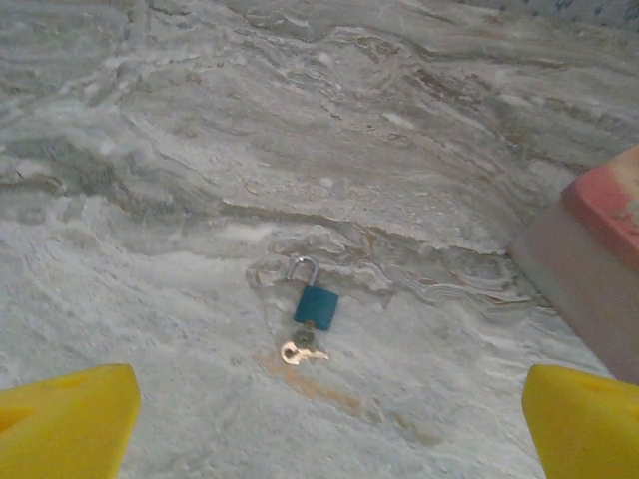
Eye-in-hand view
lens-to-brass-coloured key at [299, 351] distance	0.25 m
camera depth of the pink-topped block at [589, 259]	0.26 m
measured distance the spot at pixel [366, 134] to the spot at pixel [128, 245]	0.23 m
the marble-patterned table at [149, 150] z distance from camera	0.31 m
